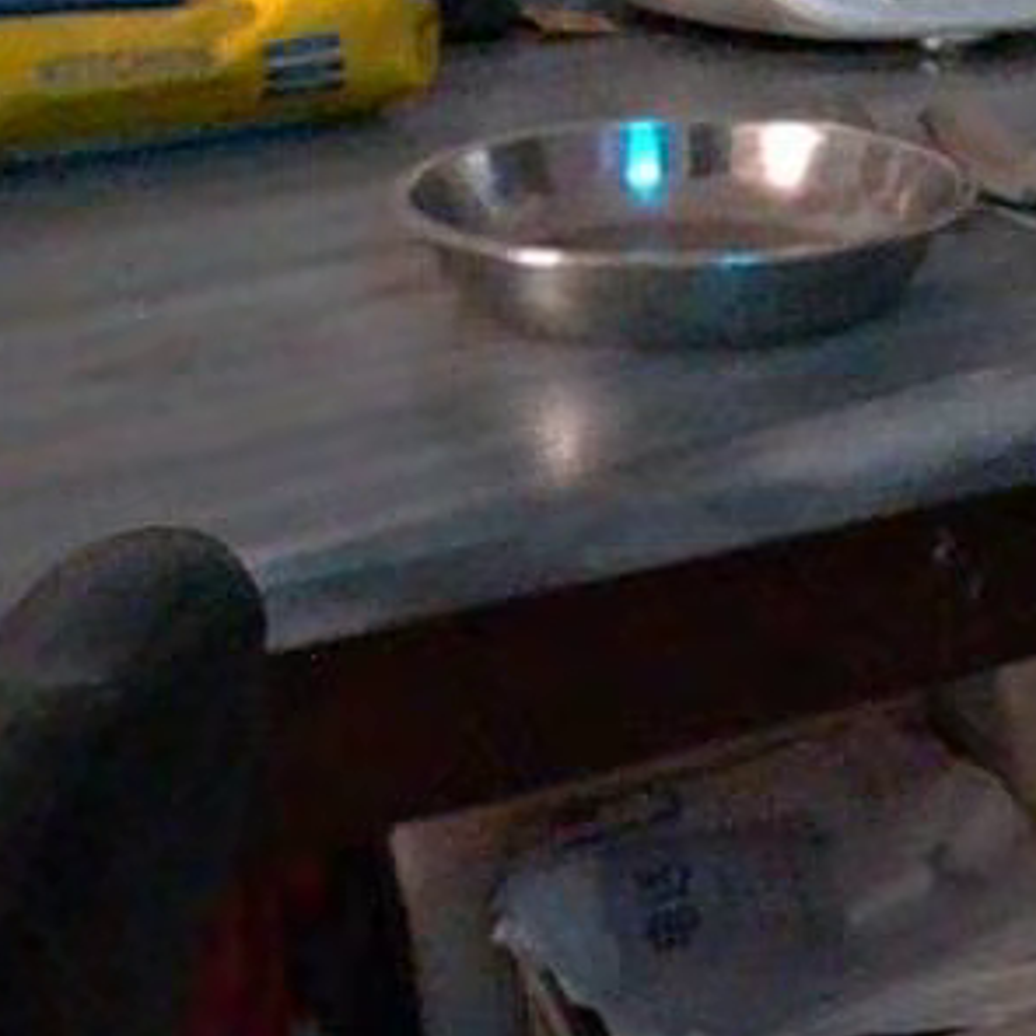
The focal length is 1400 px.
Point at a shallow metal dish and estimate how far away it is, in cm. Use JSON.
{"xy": [656, 229], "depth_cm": 41.5}
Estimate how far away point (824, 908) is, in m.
0.82
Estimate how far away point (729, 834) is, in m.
0.88
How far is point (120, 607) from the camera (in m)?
0.08
